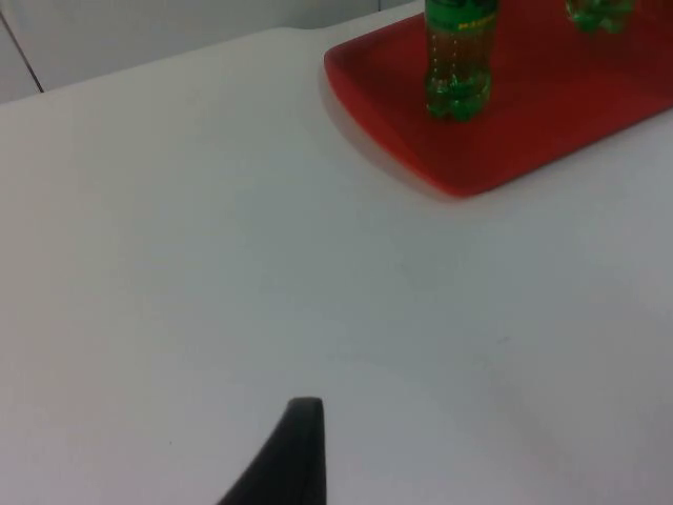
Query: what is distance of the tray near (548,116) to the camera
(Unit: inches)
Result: Around 23.7 in.
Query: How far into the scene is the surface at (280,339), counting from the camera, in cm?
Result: 47.4 cm, roughly.
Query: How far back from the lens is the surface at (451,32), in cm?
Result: I'd estimate 53.3 cm.
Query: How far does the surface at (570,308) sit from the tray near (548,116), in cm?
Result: It comes to 21.6 cm.
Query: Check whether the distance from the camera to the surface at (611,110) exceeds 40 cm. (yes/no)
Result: Yes.
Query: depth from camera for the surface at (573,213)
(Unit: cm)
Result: It's 52.8 cm away.
